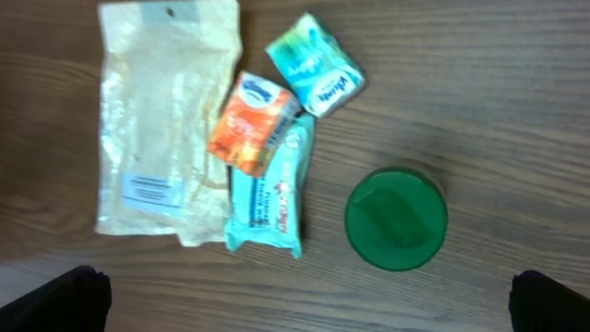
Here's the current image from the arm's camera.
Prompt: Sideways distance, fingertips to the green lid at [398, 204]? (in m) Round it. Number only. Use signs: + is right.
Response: 0.05

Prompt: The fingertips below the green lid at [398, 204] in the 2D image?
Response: Yes.

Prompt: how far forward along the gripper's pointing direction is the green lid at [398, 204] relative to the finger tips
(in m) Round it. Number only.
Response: 0.15

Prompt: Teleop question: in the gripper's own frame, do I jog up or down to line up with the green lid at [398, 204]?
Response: down

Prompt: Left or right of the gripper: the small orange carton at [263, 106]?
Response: left

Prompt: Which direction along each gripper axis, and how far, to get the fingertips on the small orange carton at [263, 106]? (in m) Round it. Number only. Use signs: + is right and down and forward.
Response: -0.04, 0.04, 0.24

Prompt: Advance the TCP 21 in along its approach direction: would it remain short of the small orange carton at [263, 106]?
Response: No.

